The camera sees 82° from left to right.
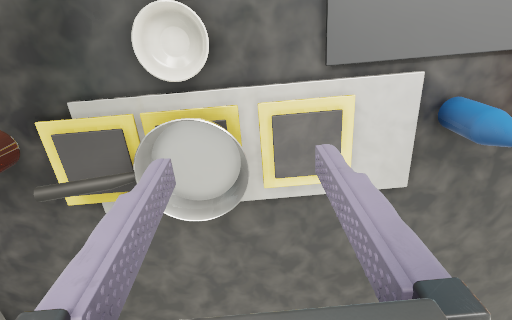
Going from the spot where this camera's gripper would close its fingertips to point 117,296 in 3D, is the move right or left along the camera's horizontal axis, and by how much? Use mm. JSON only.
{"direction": "left", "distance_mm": 37}

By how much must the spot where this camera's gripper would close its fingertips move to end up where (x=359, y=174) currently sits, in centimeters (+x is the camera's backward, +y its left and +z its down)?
(4.0, -5.2, 0.4)

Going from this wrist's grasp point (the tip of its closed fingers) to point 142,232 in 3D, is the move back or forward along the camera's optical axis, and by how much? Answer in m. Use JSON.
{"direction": "back", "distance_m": 0.052}

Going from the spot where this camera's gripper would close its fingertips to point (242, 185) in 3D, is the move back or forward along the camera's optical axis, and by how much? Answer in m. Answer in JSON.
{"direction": "forward", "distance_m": 0.291}

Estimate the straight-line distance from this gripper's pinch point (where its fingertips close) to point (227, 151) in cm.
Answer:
29.8

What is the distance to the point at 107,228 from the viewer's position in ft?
0.35

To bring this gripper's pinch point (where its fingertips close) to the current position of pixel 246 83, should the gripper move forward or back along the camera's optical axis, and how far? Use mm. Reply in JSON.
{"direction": "forward", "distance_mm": 276}

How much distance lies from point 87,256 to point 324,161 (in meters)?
0.11

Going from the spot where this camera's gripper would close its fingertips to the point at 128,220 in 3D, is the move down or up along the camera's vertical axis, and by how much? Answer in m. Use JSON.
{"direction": "down", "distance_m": 0.020}

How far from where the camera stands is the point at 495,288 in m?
0.65

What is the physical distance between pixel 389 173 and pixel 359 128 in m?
0.10

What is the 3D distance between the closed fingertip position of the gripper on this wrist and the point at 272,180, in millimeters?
335

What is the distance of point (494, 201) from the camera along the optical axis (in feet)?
1.81

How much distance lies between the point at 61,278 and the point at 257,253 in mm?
522

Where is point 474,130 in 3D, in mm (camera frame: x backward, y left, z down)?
(-399, -298, -40)

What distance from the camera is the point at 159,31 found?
1.318 ft

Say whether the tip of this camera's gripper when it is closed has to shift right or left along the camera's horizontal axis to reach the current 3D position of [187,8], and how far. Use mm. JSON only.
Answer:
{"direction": "left", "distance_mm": 79}

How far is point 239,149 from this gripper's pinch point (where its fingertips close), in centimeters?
27.9

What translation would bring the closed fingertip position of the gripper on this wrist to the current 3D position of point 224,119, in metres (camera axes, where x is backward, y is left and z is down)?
(-0.282, 0.042, -0.065)

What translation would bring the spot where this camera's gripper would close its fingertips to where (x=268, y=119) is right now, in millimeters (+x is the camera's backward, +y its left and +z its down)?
(-287, -26, -66)
